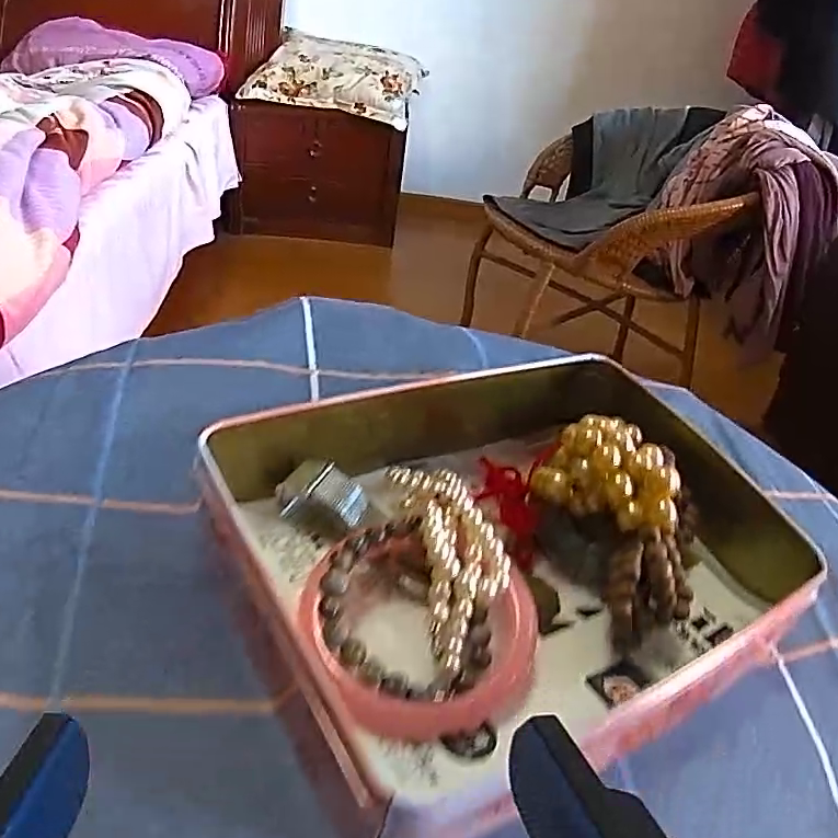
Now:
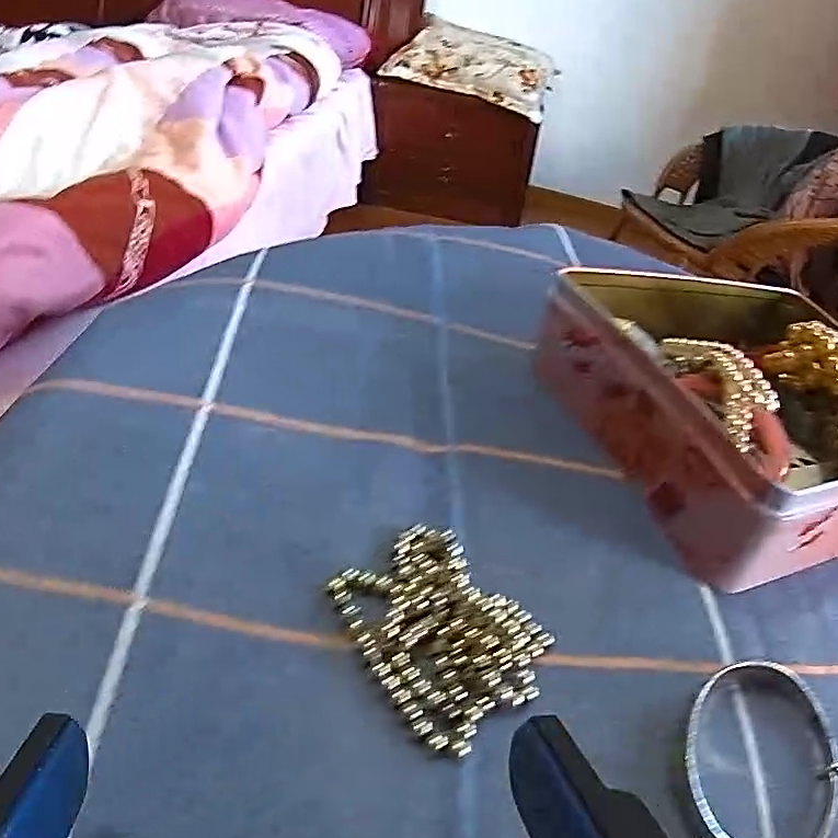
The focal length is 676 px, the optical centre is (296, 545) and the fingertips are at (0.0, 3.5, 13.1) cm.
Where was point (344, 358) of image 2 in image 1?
out of view
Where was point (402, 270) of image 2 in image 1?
[67, 429]
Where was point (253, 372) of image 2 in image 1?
out of view
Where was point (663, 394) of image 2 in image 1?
[283, 639]
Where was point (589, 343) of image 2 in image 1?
[224, 541]
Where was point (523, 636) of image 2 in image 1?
out of view
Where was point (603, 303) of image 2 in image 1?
[260, 473]
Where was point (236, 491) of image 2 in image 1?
out of view
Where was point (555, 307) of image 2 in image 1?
[197, 483]
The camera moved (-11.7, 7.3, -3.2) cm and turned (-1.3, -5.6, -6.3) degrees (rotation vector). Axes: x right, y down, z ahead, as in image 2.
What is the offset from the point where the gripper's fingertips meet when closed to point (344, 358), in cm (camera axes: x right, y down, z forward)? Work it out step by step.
Same point in image 1: out of view, so can't triangulate
Depth by eye ≈ 26.3 cm
Right of the camera ≈ 1.9 cm
Down from the camera ≈ -7.5 cm
Offset = (right, down, depth) − fingertips = (1.9, -7.5, 26.3) − (0.0, 3.5, 13.1) = (1.9, -11.0, 13.2) cm
Between the fingers? no
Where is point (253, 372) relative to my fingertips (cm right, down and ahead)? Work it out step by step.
Same point in image 1: out of view, so can't triangulate
Depth by eye ≈ 25.0 cm
Right of the camera = (x − centre x) × depth ÷ focal length = (253 − 296) × 25.0 ÷ 676 = -1.6 cm
Down from the camera = (y − centre y) × depth ÷ focal length = (372 − 545) × 25.0 ÷ 676 = -6.4 cm
Offset = (right, down, depth) − fingertips = (-1.6, -6.4, 25.0) − (0.0, 3.5, 13.1) = (-1.6, -9.9, 11.9) cm
Between the fingers? no
